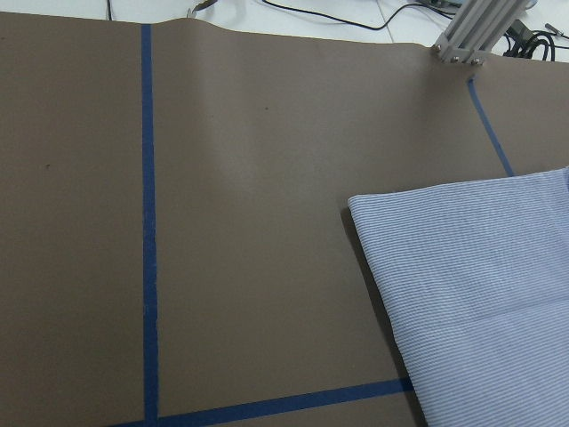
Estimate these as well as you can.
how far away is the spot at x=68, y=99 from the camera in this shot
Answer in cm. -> 38cm.
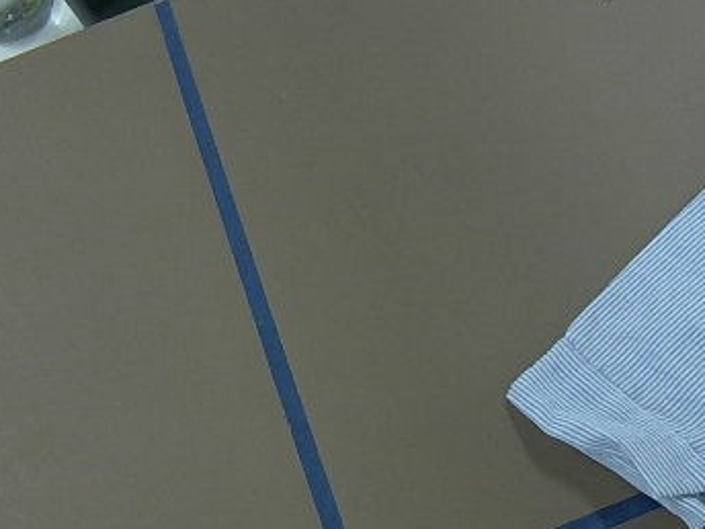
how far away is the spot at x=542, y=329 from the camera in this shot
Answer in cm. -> 48cm.
